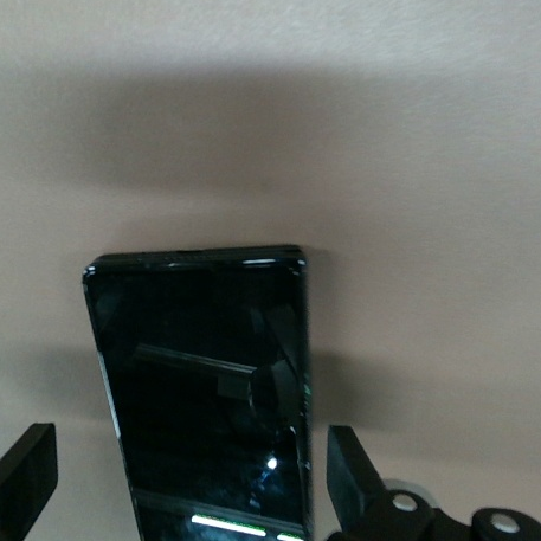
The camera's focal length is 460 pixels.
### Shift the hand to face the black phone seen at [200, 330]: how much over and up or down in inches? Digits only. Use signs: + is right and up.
0.2, 1.7

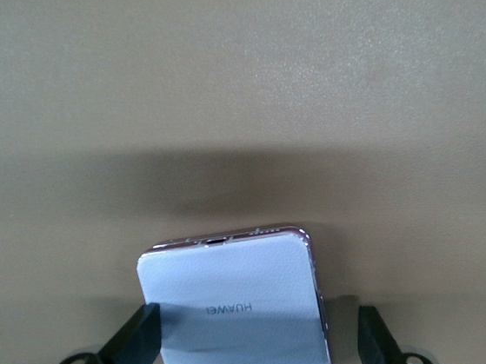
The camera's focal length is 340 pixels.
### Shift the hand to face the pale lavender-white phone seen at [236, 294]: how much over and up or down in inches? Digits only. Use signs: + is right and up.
-0.3, 0.8

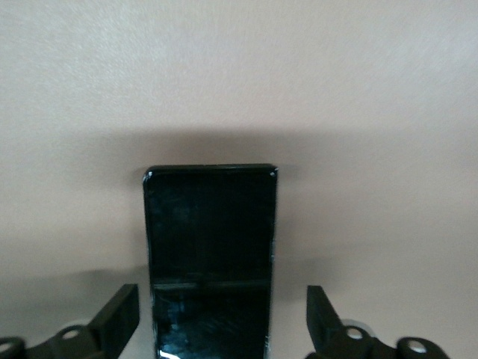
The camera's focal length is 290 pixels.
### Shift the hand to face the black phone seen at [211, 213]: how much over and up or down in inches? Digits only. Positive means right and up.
-0.2, 1.9

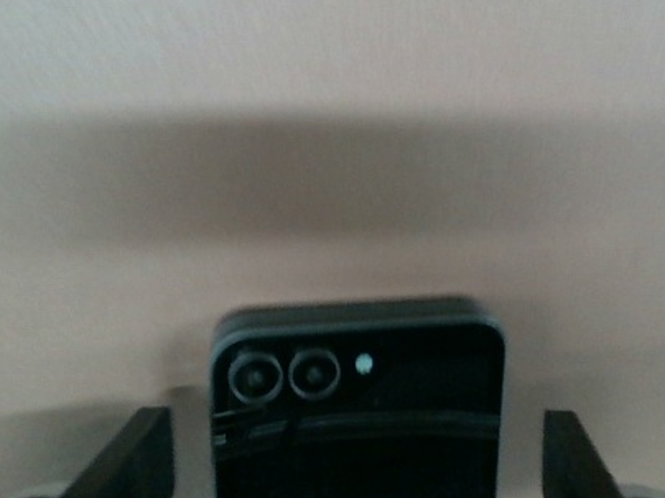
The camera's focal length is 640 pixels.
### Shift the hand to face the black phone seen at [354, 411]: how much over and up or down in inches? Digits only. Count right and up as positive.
0.0, 0.4

